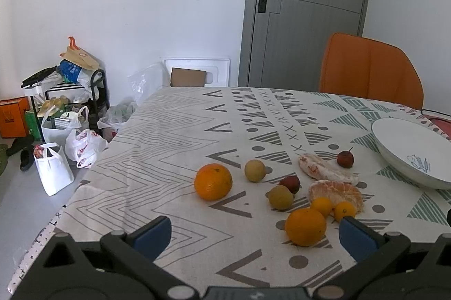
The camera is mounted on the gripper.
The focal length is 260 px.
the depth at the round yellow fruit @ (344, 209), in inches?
10.2 inches.
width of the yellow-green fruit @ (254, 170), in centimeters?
2.6 centimeters.
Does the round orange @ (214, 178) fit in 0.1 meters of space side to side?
Yep.
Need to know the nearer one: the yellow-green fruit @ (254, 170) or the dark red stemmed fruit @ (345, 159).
The yellow-green fruit.
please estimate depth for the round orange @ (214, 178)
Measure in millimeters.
266 millimeters.
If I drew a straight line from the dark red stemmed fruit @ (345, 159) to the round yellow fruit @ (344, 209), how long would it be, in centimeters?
11.4 centimeters.
